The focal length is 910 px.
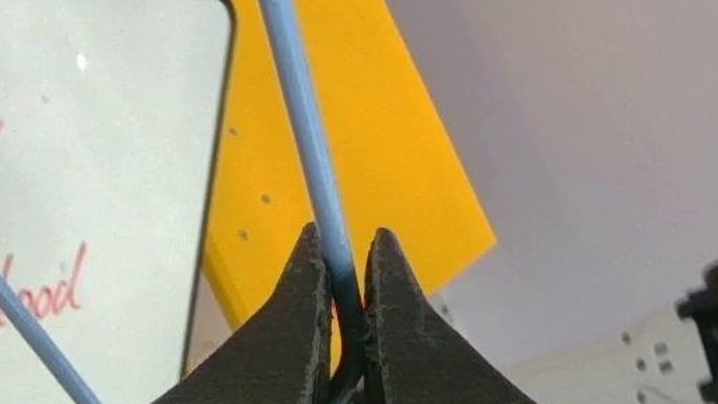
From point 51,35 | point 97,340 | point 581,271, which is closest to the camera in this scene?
point 51,35

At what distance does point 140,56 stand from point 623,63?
0.502m

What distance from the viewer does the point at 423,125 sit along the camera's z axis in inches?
30.96

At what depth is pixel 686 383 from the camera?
1.668 ft

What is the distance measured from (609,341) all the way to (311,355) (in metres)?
0.483

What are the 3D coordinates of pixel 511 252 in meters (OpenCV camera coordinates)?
(0.153, 0.049, 0.922)

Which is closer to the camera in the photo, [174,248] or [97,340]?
[97,340]

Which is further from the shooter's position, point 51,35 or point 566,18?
point 566,18

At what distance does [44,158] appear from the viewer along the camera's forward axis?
0.423 m

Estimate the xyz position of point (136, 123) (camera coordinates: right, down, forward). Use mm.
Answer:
(-115, -41, 469)

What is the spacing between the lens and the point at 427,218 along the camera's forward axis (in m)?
0.760

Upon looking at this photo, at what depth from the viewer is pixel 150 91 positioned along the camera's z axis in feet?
1.542

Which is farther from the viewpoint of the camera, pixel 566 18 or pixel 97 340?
pixel 566 18

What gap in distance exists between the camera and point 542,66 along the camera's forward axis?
0.840 m

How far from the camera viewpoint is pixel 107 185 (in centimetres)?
46.5

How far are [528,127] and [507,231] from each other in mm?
112

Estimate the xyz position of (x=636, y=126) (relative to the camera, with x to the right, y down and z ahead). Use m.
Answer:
(0.253, -0.070, 0.828)

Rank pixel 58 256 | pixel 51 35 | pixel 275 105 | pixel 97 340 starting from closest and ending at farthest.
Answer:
pixel 51 35 < pixel 58 256 < pixel 97 340 < pixel 275 105

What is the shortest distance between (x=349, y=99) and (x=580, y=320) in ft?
1.179

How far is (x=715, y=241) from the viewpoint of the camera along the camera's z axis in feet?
2.755

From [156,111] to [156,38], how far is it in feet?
0.131

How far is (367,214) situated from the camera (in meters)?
0.716

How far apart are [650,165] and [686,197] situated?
4.4 centimetres
